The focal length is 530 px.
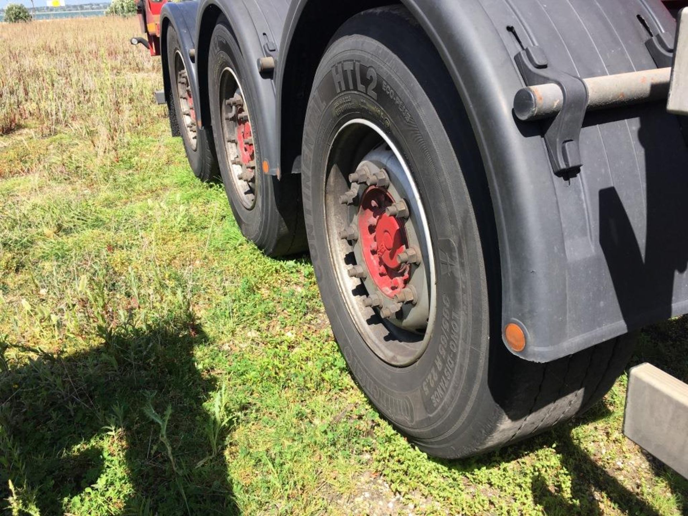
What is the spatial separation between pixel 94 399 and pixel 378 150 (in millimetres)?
1562

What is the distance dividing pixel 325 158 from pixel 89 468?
1.45 meters

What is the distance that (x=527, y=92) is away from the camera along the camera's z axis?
3.50 ft

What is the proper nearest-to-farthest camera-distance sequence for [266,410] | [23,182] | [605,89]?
[605,89], [266,410], [23,182]

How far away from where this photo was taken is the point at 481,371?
4.62 feet

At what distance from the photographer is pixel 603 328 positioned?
1203 millimetres

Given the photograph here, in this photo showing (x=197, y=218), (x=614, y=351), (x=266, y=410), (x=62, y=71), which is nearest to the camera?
(x=614, y=351)

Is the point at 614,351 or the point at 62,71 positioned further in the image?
the point at 62,71

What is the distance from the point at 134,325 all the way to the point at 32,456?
2.33 ft

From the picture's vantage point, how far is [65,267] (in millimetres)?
3244

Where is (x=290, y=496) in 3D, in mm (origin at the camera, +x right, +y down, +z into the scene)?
(-185, 817, 1833)

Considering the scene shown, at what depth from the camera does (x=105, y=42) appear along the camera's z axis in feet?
42.2

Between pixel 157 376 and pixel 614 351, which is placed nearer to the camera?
pixel 614 351

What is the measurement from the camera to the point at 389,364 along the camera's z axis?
6.31 feet

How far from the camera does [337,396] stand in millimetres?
2236

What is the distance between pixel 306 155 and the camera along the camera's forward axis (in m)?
2.22

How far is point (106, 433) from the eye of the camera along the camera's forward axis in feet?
6.70

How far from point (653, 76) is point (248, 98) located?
203 centimetres

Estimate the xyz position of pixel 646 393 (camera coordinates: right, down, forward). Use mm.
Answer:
(502, 225, 887)

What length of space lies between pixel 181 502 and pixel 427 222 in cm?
124

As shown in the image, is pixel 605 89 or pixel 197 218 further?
pixel 197 218

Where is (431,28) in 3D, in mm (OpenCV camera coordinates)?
(208, -544, 1266)

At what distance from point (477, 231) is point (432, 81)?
16.3 inches
